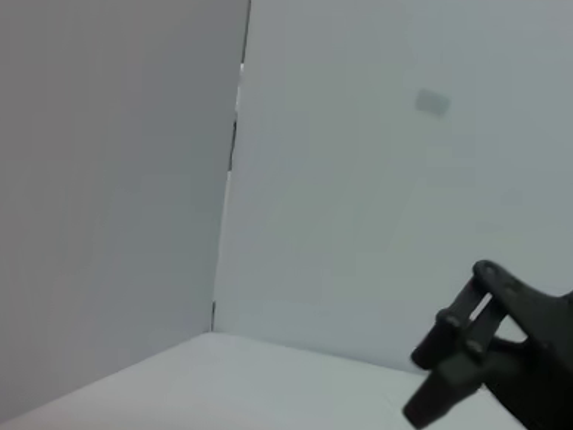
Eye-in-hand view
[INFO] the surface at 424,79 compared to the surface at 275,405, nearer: the surface at 275,405
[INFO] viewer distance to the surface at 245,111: 0.936 m
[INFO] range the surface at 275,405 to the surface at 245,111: 0.326 m
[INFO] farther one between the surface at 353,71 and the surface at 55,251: the surface at 353,71
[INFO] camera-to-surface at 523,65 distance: 0.842 m
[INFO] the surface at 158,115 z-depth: 0.793 m
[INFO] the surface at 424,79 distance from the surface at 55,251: 0.396 m
